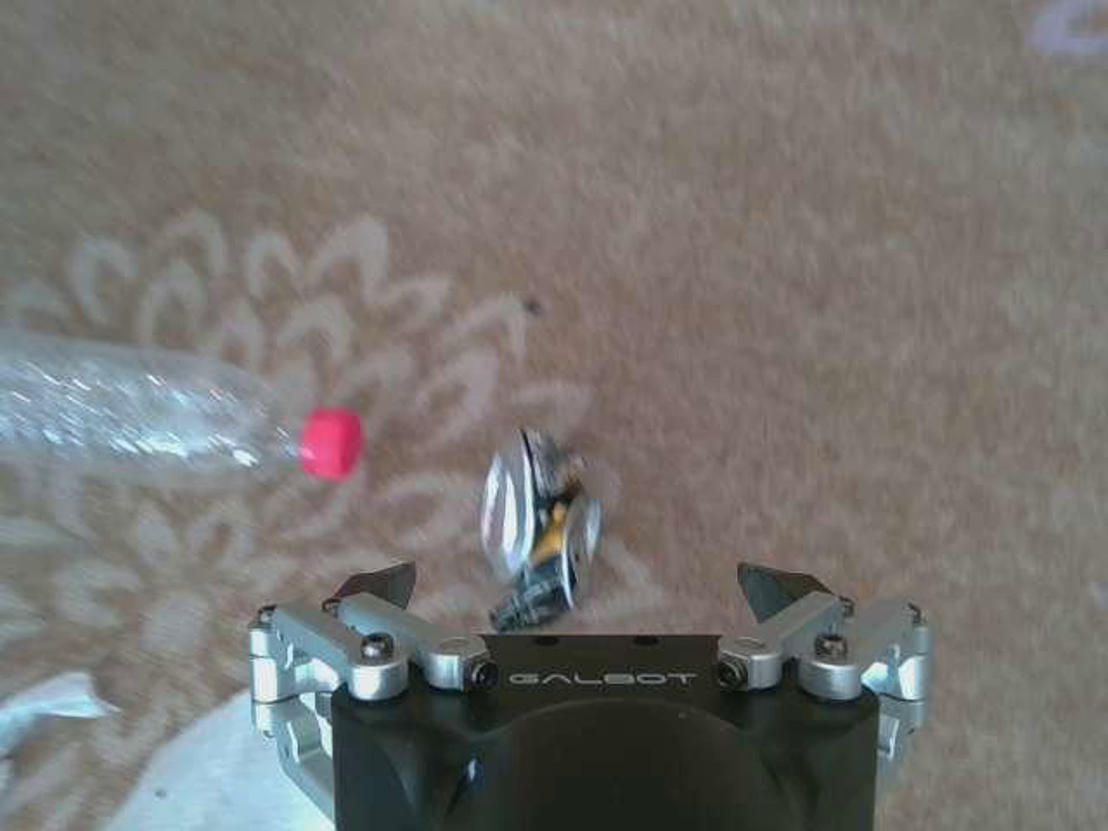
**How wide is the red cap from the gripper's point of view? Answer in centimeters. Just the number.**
2.6

